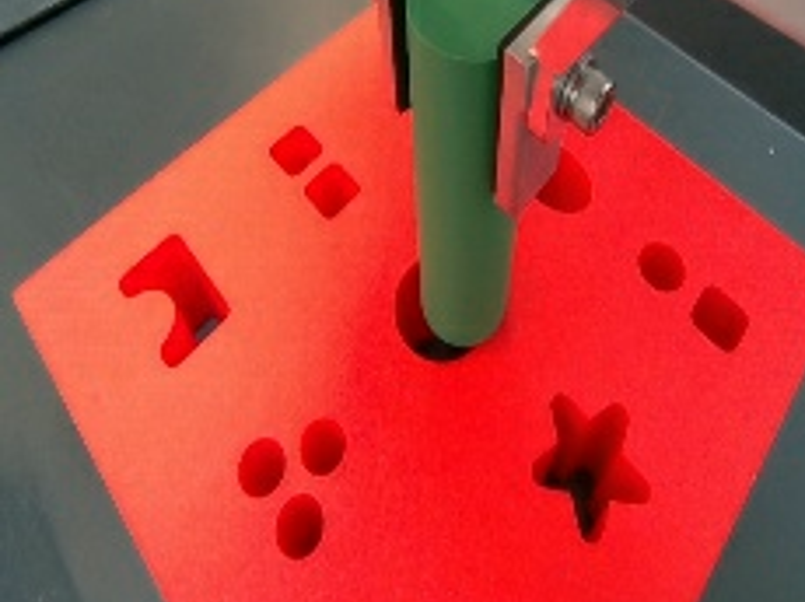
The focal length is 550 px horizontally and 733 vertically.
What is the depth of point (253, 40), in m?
0.349
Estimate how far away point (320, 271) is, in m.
0.211
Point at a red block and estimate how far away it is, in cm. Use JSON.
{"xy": [316, 502], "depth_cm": 17.2}
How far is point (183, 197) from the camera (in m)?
0.226
